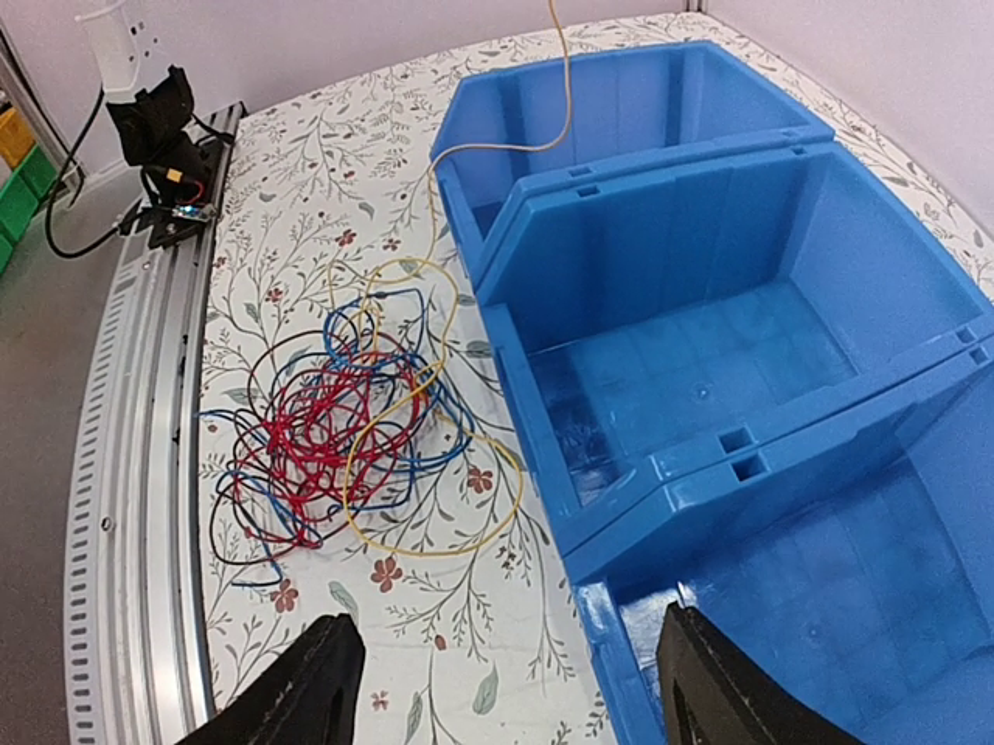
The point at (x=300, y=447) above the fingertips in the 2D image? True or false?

true

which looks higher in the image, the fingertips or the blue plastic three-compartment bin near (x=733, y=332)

the blue plastic three-compartment bin near (x=733, y=332)

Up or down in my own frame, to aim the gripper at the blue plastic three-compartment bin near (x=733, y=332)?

down

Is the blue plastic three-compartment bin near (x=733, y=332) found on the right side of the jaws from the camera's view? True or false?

true

